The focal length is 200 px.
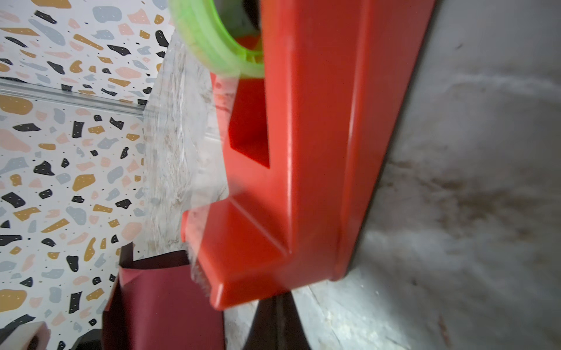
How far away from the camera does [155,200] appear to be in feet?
1.663

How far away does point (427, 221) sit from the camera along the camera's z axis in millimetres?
74

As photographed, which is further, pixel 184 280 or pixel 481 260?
pixel 184 280

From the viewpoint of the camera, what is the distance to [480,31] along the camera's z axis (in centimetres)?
6.4

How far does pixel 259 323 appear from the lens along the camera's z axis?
66 mm

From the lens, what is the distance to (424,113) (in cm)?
7.6

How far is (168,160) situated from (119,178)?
44.4cm

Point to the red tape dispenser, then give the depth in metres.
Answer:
(303, 181), 0.060 metres

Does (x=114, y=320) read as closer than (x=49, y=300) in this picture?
Yes

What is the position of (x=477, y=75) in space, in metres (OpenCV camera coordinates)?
(0.066, -0.030, 0.065)

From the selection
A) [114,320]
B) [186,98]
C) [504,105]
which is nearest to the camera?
[504,105]

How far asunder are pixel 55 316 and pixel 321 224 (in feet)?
2.954

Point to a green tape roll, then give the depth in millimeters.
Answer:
[212, 45], 55 millimeters

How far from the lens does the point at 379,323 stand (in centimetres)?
8.7

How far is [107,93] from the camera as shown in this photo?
2.108ft

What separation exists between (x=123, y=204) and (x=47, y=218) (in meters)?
0.180

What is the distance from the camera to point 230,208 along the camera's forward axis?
0.093 metres

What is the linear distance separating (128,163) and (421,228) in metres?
0.874

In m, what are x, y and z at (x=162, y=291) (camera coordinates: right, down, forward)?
(-0.095, 0.093, 0.164)
